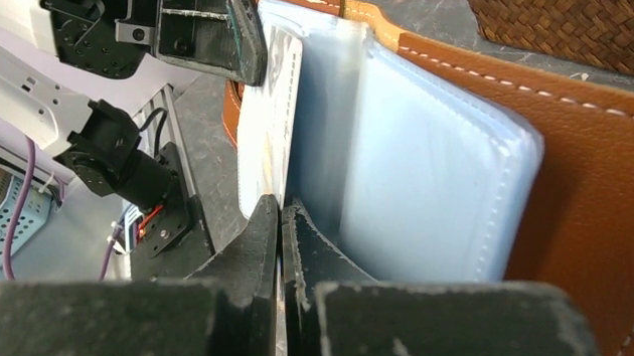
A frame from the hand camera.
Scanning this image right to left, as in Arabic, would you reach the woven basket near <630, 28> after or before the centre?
before
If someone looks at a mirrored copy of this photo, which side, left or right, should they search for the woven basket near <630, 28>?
left
